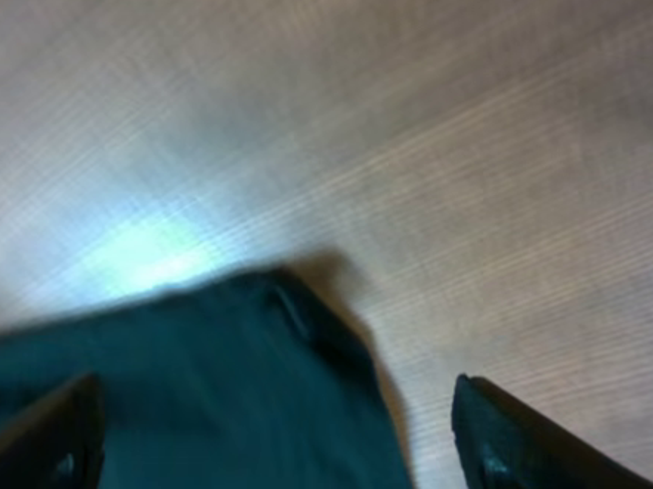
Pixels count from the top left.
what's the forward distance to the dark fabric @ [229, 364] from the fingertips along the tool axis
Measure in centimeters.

About 12.7 centimeters

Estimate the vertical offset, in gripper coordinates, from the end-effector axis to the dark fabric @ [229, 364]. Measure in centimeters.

Down: 10.2 centimeters

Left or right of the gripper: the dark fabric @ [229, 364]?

Left

